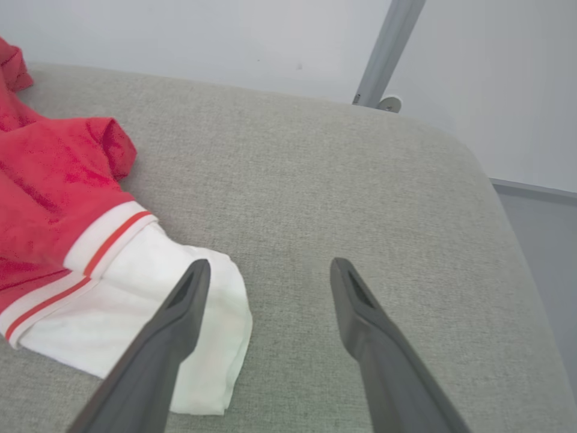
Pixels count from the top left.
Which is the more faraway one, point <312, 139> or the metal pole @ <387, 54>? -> The metal pole @ <387, 54>
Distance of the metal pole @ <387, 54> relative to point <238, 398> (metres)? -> 0.514 metres
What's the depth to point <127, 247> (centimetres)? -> 15.7 centimetres
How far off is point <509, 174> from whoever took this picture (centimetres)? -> 75.4 centimetres
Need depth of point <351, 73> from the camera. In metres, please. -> 0.473 metres
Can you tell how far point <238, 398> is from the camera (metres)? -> 0.167 metres
